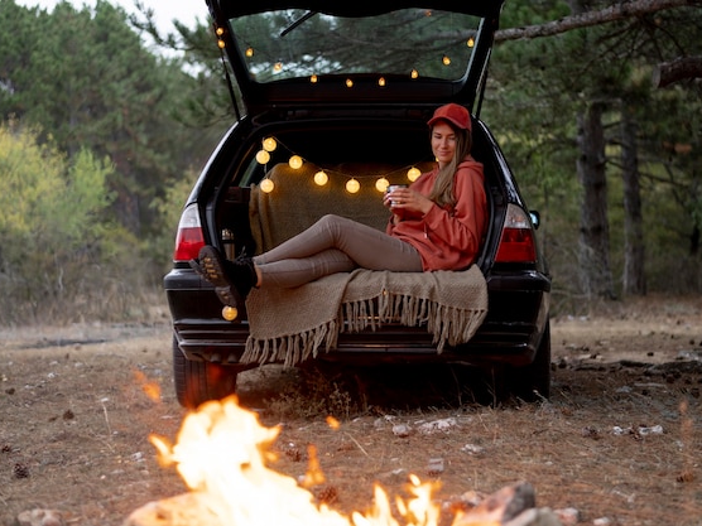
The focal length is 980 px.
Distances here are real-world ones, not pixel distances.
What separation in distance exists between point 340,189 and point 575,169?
12.4 meters

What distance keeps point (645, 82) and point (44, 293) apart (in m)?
8.52

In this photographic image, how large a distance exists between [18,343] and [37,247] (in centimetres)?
546

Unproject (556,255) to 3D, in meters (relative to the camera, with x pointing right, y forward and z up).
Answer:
(3.25, 15.56, 0.12)

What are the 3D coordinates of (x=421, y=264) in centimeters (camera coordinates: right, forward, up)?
(35, 490, -1)

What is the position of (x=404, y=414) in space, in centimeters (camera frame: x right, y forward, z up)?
(27, 493, -76)

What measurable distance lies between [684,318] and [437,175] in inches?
359

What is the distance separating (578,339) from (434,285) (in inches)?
219

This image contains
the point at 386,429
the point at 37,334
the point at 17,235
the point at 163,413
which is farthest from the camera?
the point at 17,235

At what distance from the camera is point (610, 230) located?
22206 millimetres

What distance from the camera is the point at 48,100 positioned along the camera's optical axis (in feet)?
90.1

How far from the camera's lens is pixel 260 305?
4.61 m

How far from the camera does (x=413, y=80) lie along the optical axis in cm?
550

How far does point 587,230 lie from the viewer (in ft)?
50.6

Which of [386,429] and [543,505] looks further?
[386,429]

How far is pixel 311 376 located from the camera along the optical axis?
598 centimetres

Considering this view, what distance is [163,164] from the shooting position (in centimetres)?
3322

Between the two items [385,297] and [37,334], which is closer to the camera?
[385,297]

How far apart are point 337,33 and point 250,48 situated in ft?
2.18

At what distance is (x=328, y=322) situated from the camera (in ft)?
14.7

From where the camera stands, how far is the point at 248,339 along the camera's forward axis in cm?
457

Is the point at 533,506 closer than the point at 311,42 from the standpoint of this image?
Yes

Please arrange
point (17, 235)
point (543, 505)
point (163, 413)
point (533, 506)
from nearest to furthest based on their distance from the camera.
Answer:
point (533, 506) → point (543, 505) → point (163, 413) → point (17, 235)
